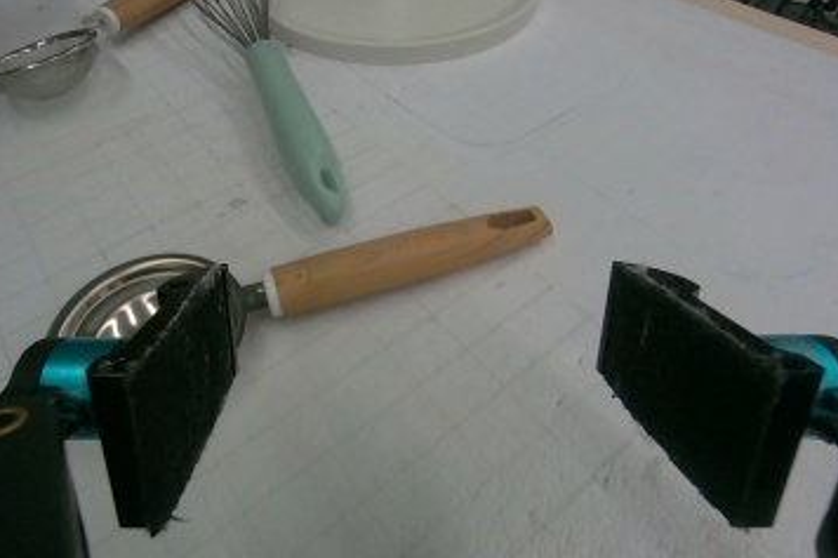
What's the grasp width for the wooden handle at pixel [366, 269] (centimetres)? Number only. 1.9
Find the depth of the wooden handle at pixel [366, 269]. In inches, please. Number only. 7.7
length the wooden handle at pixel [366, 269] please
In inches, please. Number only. 4.6
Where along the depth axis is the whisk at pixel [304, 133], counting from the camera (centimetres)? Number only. 24.0
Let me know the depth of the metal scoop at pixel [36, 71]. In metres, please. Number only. 0.271
